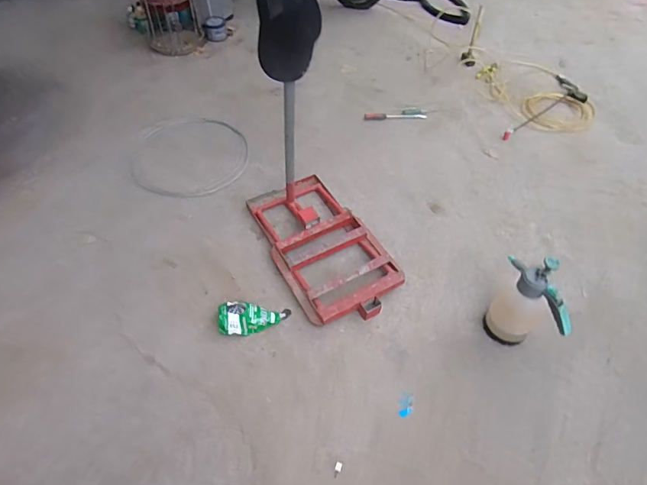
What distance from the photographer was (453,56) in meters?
2.152

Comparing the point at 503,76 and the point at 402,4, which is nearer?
the point at 503,76

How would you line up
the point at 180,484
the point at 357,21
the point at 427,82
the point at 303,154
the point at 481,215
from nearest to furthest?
the point at 180,484 < the point at 481,215 < the point at 303,154 < the point at 427,82 < the point at 357,21

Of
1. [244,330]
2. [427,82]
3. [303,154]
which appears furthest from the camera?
[427,82]

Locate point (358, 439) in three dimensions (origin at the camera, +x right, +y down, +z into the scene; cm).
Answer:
(8.9, 50.4, 110.3)

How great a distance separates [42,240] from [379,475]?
1.319 metres

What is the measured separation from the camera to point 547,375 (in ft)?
3.920

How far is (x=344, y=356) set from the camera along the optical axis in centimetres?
124.2

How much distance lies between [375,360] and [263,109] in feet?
4.127

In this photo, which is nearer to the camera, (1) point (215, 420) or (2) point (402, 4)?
(1) point (215, 420)

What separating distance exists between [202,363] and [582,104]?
6.394 ft

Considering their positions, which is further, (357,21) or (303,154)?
(357,21)

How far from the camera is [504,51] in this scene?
7.274 ft

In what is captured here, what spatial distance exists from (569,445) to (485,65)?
1.750 meters

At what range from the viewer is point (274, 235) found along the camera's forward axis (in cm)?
145.4

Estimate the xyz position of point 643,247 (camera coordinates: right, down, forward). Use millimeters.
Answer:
(1082, 15, 1465)

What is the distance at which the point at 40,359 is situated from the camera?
1193 mm

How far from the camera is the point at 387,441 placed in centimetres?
110.9

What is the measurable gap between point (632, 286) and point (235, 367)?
126.2 cm

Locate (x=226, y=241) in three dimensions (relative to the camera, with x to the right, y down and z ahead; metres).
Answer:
(-0.339, -0.003, 1.490)

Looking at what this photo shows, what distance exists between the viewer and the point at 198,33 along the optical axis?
225.7 centimetres

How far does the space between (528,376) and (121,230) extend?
1399 mm

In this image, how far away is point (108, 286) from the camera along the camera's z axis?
54.58 inches
